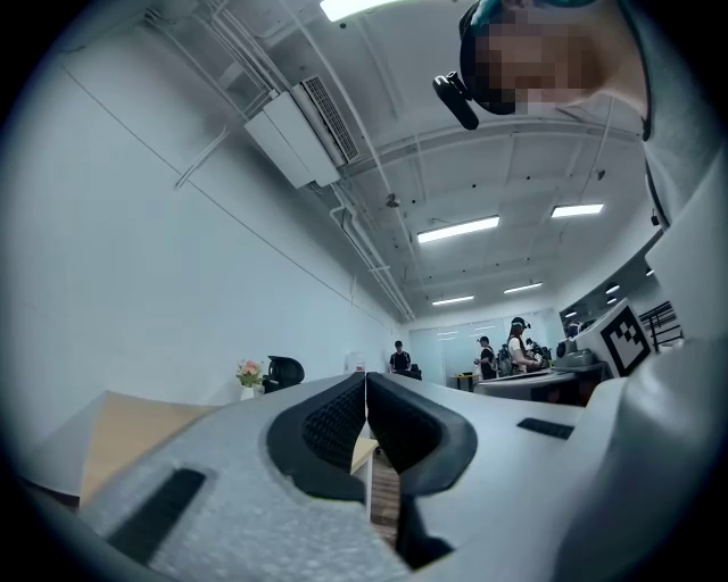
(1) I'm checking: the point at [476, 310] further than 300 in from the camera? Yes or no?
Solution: no
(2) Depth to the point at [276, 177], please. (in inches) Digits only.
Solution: 65.4
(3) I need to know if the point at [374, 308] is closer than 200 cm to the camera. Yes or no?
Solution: no
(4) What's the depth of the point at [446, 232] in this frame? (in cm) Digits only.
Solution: 219.7
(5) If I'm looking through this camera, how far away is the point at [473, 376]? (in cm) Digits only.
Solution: 398.8
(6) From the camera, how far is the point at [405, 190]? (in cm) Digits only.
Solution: 248.9
